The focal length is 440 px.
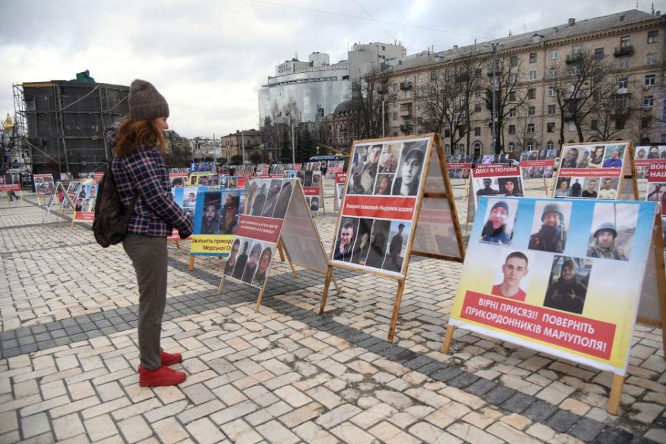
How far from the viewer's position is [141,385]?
11.4 ft

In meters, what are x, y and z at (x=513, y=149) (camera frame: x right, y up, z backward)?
(26.20, 10.51, -63.25)

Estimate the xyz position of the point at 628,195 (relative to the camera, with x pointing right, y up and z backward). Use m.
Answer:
(4.93, 0.45, -7.28)

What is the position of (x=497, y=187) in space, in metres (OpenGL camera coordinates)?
(3.60, 0.75, -9.58)

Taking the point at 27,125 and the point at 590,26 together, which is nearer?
the point at 27,125

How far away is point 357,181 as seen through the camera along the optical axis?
4.85 meters

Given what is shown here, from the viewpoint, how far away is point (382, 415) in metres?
3.00

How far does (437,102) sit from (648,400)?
50.1m

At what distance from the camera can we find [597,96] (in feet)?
166

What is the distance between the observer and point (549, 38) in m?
58.3

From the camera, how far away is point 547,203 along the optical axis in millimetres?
3576

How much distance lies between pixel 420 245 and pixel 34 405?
398cm

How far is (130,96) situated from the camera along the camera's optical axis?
3168 mm

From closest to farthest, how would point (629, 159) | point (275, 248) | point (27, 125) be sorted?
point (275, 248)
point (629, 159)
point (27, 125)

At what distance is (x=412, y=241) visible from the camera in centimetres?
420

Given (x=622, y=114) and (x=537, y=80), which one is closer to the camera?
(x=622, y=114)

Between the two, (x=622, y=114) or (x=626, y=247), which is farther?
(x=622, y=114)

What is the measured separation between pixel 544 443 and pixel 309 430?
1.45 m

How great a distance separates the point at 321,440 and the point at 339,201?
37.5 ft

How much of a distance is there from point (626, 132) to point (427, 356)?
60949 mm

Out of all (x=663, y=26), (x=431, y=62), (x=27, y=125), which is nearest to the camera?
(x=27, y=125)

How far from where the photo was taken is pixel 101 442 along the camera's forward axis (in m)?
2.79

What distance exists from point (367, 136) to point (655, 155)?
35693mm
